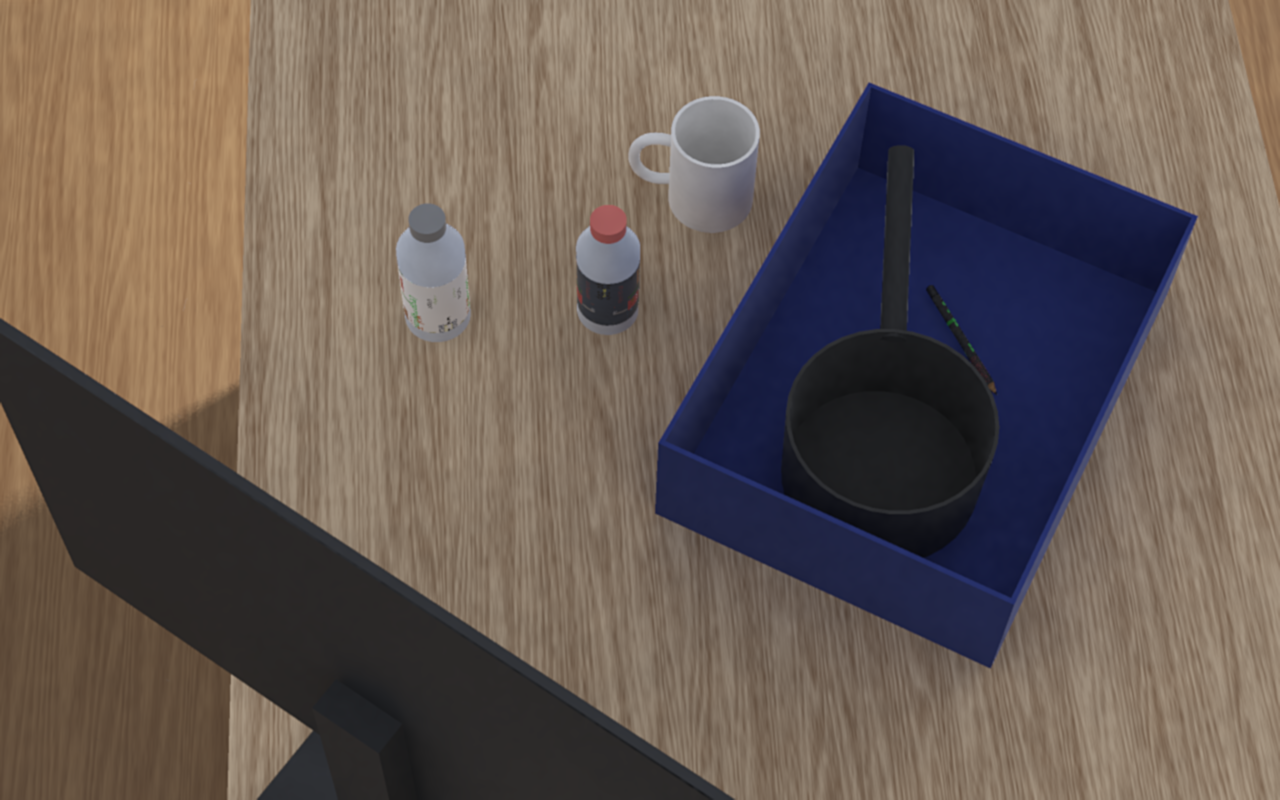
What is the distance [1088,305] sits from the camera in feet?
6.528

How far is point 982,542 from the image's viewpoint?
73.72 inches

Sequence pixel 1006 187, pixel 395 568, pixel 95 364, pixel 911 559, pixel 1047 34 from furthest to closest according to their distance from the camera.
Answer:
pixel 95 364
pixel 1047 34
pixel 1006 187
pixel 395 568
pixel 911 559

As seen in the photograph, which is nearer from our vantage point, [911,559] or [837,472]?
[911,559]

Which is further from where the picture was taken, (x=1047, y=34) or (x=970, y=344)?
(x=1047, y=34)

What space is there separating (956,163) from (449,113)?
1.521 feet

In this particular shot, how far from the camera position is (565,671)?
1813mm

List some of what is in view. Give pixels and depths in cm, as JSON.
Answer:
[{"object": "mug", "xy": [713, 143], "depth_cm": 203.2}, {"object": "pot", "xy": [891, 414], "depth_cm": 192.7}]

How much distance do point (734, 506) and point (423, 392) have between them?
305 millimetres

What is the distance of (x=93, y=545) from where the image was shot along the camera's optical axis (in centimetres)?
163.1

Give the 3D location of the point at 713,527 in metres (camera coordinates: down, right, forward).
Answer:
(0.103, 0.060, 1.853)

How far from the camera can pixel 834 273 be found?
78.84 inches

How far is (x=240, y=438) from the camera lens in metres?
1.914

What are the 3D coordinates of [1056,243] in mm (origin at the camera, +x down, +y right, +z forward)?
(-138, 366, 2010)

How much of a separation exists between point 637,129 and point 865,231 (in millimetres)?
231

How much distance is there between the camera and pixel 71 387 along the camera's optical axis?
138.0 cm

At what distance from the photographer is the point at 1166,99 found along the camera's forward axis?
210.8 cm

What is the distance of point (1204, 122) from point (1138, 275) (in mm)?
198
